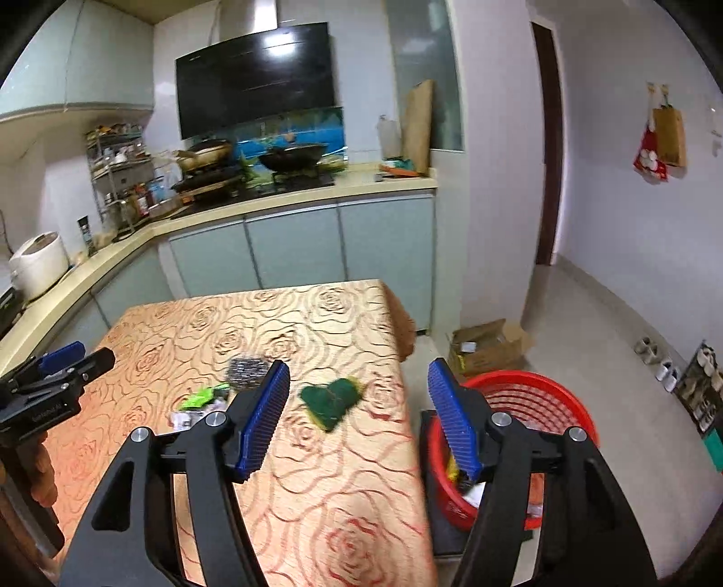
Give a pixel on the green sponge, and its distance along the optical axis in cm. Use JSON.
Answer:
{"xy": [332, 400], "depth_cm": 27.9}

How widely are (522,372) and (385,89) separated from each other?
4.990 ft

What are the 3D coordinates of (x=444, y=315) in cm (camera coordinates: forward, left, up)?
(115.1, -36.3, -8.0)

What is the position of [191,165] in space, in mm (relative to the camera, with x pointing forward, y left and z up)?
(970, 743, 580)

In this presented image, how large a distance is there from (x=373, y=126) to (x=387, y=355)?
4.554ft

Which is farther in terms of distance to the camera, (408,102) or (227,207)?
(408,102)

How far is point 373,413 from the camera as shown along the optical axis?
28.6 cm

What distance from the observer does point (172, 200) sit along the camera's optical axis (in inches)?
45.66

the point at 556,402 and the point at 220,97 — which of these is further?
the point at 220,97

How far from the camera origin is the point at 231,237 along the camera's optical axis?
3.256 ft

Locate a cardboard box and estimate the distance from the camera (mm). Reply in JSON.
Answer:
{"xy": [488, 346], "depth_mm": 992}

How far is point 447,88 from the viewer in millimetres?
696

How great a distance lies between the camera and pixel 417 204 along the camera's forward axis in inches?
40.34

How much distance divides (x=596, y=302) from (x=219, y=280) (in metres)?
2.26

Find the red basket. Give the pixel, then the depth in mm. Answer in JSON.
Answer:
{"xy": [542, 398], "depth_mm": 290}

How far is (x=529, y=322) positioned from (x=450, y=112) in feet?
3.90

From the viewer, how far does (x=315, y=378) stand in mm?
339

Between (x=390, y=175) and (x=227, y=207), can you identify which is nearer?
(x=227, y=207)

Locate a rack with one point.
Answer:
(696, 389)

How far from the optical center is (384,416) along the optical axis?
281 mm

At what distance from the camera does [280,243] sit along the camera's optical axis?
40.76 inches
